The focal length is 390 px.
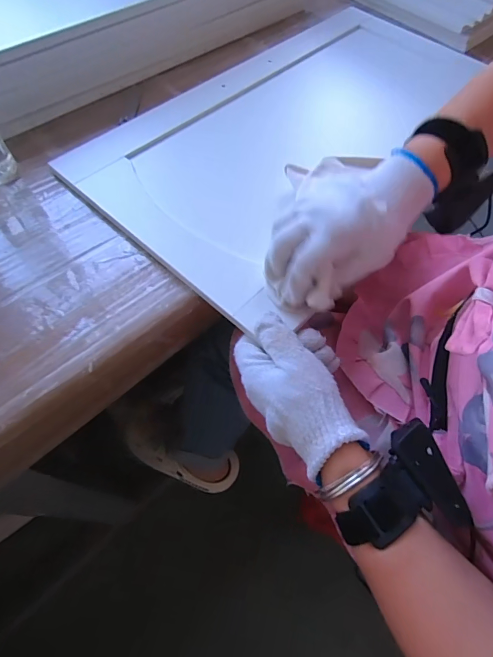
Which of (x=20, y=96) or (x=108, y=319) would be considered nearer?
(x=108, y=319)

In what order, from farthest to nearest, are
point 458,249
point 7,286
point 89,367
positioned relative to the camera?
point 458,249, point 7,286, point 89,367

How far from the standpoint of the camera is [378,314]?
0.447 metres

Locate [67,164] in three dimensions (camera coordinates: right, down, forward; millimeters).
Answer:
(-195, -188, 434)

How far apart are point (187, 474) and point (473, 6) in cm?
91.9

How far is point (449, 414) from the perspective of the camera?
32.2 cm

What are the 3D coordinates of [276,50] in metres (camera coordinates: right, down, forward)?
(0.047, -0.428, 0.544)

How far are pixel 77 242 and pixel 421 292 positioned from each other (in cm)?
35.9

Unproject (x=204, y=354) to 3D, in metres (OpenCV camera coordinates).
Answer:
(-0.048, 0.025, 0.494)

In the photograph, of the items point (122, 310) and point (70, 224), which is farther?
point (70, 224)

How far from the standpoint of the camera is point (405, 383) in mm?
369

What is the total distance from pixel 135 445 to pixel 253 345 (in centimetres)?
52.7

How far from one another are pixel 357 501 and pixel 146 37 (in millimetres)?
601

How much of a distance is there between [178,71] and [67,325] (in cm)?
42.0

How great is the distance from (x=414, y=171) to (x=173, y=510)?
44.44 inches

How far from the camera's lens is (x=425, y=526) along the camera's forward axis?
27.0 cm

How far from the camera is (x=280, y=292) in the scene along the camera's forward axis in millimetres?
341

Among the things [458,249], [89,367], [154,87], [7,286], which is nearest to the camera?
[89,367]

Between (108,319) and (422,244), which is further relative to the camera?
(422,244)

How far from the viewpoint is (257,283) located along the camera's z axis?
36.5 cm

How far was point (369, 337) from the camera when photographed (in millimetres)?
419

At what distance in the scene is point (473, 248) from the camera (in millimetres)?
433

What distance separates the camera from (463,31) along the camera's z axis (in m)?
0.543
